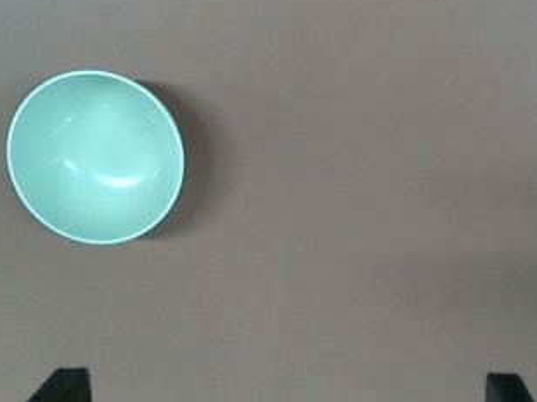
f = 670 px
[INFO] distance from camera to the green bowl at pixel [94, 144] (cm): 55.2
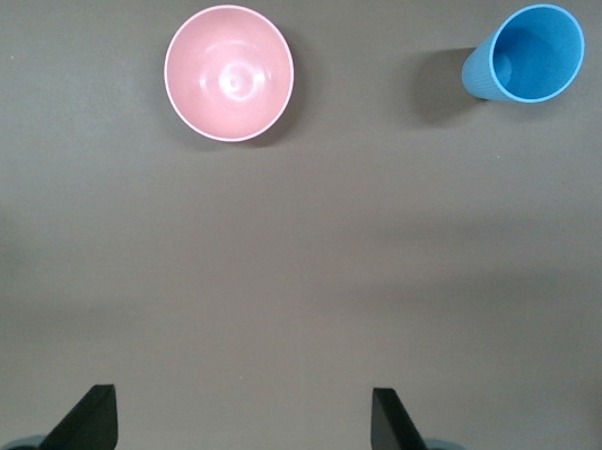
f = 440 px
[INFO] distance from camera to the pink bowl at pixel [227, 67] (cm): 48.9
